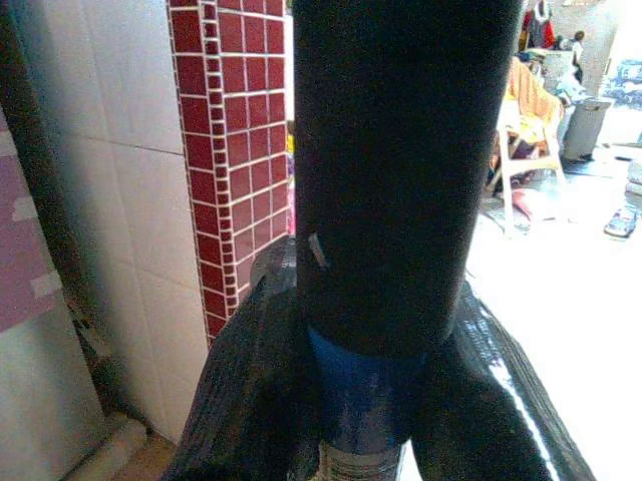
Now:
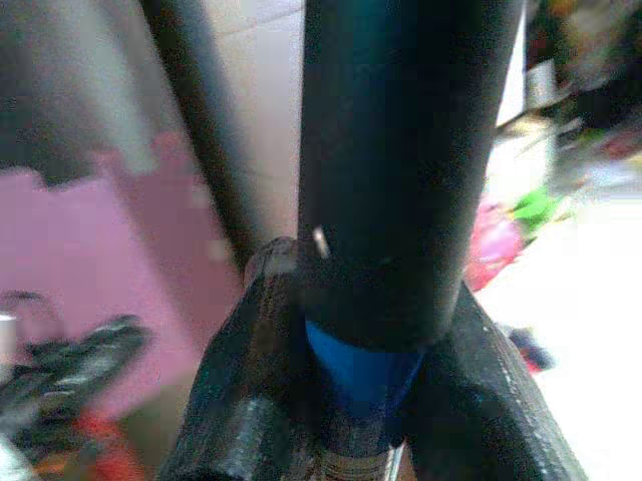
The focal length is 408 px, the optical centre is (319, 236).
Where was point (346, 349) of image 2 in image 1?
on the gripper
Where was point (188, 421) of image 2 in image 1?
on the gripper
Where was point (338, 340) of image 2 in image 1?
on the gripper
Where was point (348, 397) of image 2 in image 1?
on the gripper
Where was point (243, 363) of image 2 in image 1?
on the gripper
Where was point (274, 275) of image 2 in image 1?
on the gripper
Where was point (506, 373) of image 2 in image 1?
on the gripper
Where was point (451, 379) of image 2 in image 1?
on the gripper
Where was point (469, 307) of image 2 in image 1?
on the gripper
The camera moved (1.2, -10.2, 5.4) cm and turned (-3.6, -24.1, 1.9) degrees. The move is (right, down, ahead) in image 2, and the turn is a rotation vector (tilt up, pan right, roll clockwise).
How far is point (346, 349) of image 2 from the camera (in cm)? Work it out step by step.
In image 1: it moves with the camera, so can't triangulate
Depth by eye ≈ 5.8 cm
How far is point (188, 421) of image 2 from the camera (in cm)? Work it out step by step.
In image 1: it moves with the camera, so can't triangulate
Depth by eye ≈ 5.5 cm
